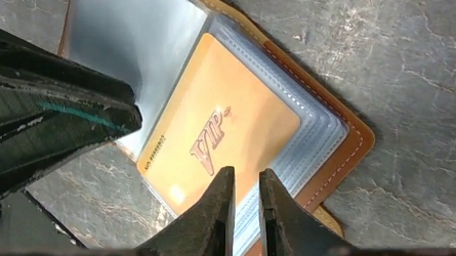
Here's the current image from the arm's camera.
- How far laterally do the gripper fingers have to travel to be aligned with the orange-gold credit card at x=222, y=119? Tell me briefly.
- Roughly 9 mm left.
- Tell me how much farther the gripper must advance to line up with the orange-gold credit card at x=222, y=119. Answer in a sentence.
- I'd say 26 mm.
